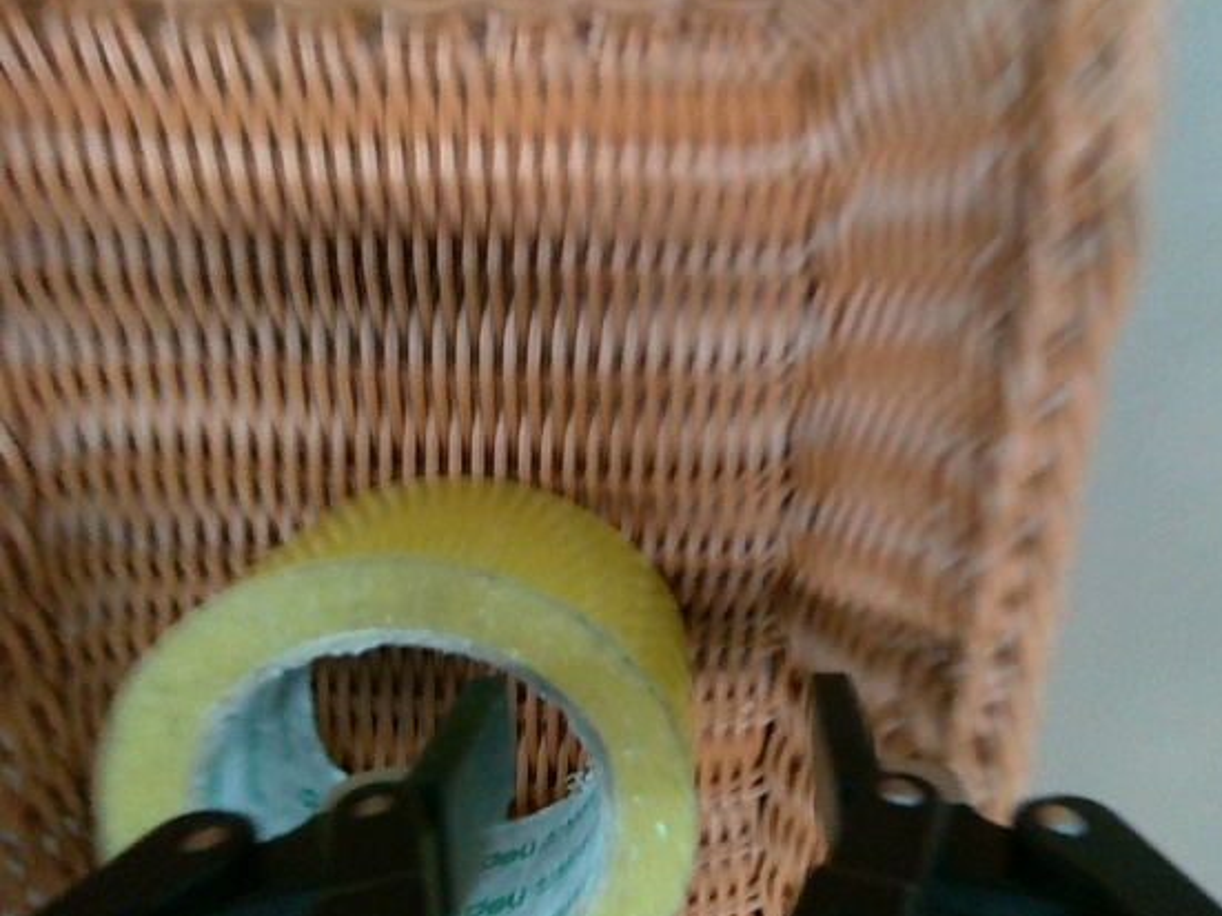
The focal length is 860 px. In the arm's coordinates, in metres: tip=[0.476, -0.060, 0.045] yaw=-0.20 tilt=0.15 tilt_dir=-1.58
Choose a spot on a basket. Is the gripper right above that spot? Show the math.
Basket: at (693, 200)
Where the gripper would land: (658, 715)
Offset right in the image ≈ 0.008 m
Offset up in the image ≈ 0.095 m
Image right, in the arm's axes = (cos(yaw), sin(yaw)) = (cos(-0.20), sin(-0.20)) = (0.980, -0.199)
Image up, in the arm's axes = (-sin(yaw), cos(yaw)) = (0.199, 0.980)
Move = offset right * image right + offset up * image up = 0.008 * (0.980, -0.199) + 0.095 * (0.199, 0.980) = (0.027, 0.092) m
Target = tip + move = (0.476, -0.060) + (0.027, 0.092) = (0.503, 0.032) m
Length of the move = sqrt(0.027^2 + 0.092^2) = 0.096 m
Lined up (within 0.02 m)? 0.096 >= 0.02, so no
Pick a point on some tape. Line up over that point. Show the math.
Tape: at (491, 571)
Where the gripper would land: (658, 715)
Offset right in the image ≈ -0.030 m
Offset up in the image ≈ 0.031 m
Image right, in the arm's axes = (cos(yaw), sin(yaw)) = (cos(-0.20), sin(-0.20)) = (0.980, -0.199)
Image up, in the arm's axes = (-sin(yaw), cos(yaw)) = (0.199, 0.980)
Move = offset right * image right + offset up * image up = -0.030 * (0.980, -0.199) + 0.031 * (0.199, 0.980) = (-0.023, 0.036) m
Target = tip + move = (0.476, -0.060) + (-0.023, 0.036) = (0.453, -0.024) m
Length of the move = sqrt((-0.023)^2 + 0.036^2) = 0.043 m
Lined up to begin with (within 0.02 m)? 0.043 >= 0.02, so no
